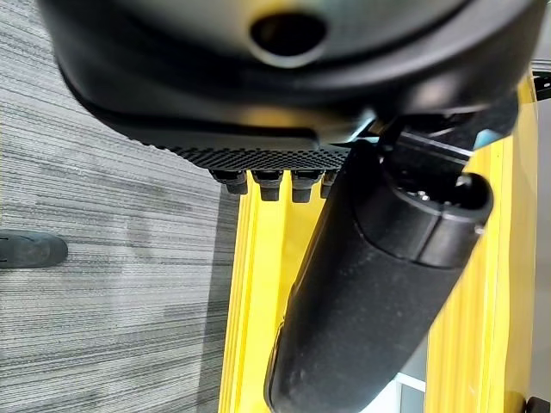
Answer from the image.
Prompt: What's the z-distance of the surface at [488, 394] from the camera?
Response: about 176 millimetres

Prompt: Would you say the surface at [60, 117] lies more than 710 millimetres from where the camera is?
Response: no

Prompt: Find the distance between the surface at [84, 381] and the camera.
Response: about 516 millimetres

